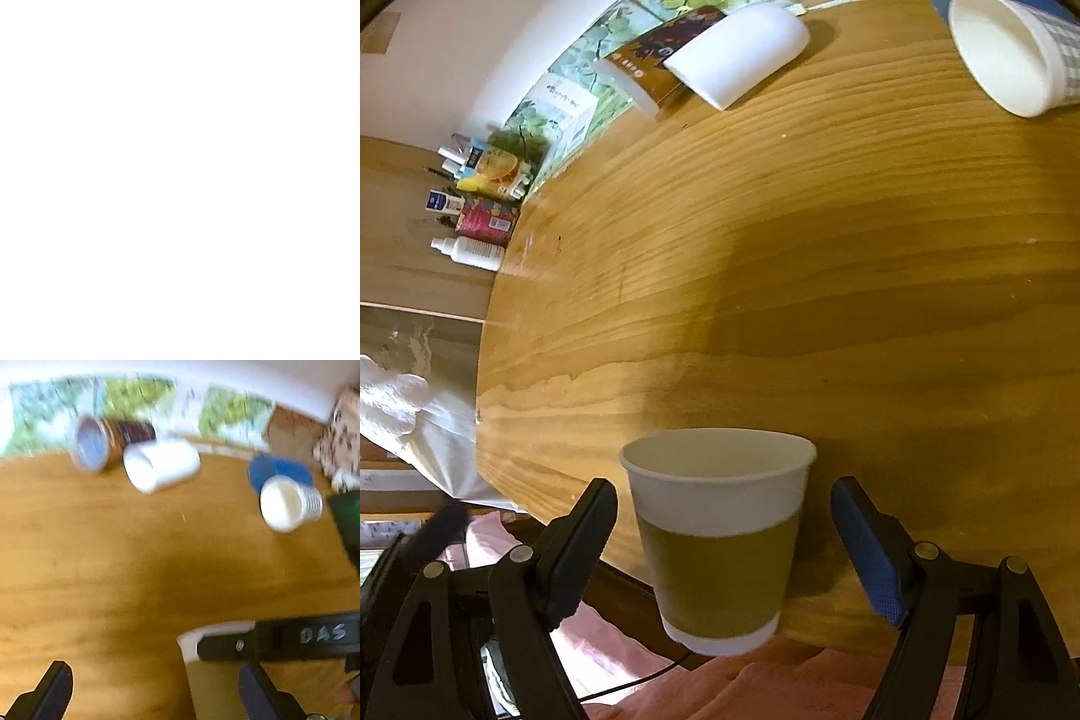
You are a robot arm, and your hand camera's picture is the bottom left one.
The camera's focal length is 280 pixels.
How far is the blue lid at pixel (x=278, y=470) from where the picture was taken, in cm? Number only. 39.1
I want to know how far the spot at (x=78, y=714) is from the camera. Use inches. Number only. 6.8
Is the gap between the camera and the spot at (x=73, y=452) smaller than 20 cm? No
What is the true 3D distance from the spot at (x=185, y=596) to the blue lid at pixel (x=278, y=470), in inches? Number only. 9.6
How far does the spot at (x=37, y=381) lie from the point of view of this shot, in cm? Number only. 38.3
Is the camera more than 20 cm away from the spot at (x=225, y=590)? Yes
